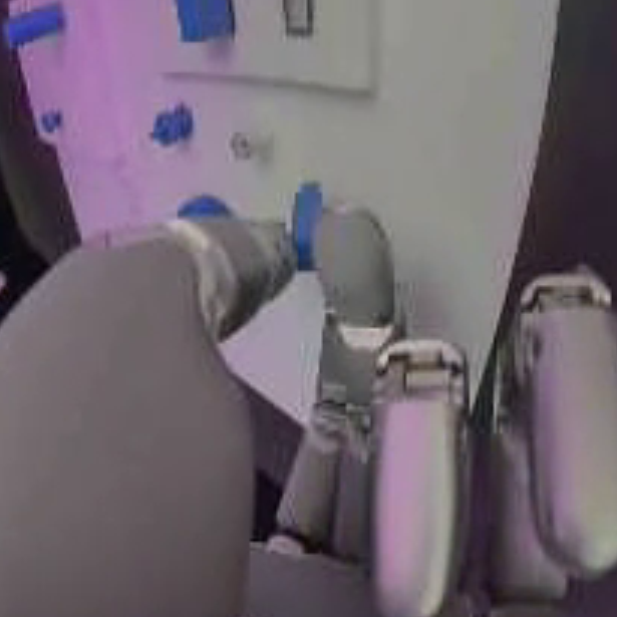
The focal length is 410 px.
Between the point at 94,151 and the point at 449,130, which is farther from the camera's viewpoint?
the point at 94,151

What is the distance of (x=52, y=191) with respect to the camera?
38.0 centimetres

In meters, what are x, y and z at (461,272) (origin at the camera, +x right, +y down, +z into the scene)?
(0.054, -0.010, 0.138)

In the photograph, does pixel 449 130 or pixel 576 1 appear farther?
pixel 449 130

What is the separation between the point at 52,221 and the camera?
42.7 cm

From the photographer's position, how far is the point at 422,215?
13.8 centimetres

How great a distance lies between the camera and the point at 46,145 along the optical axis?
338 millimetres

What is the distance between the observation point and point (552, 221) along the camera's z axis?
0.113 metres

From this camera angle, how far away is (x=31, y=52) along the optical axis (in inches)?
9.78

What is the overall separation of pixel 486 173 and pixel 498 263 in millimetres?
25

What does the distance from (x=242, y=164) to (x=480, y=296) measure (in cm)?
11.3

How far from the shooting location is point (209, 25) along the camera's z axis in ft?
0.425

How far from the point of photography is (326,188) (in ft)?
0.523

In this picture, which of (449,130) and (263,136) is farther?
(263,136)

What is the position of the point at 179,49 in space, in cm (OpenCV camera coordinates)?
(-5.7, -9.5, 16.4)

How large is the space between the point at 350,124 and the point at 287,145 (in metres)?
0.033

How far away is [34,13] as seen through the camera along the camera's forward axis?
0.603 feet

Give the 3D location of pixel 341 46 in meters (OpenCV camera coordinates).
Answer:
(0.012, -0.067, 0.120)

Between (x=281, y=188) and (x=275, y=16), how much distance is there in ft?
0.202

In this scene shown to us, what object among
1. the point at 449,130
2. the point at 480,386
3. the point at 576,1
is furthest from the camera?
the point at 480,386

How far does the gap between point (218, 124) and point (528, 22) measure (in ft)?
0.446

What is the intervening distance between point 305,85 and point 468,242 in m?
0.073

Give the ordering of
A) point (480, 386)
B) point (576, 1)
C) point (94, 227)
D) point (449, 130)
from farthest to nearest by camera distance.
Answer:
point (94, 227) → point (480, 386) → point (449, 130) → point (576, 1)
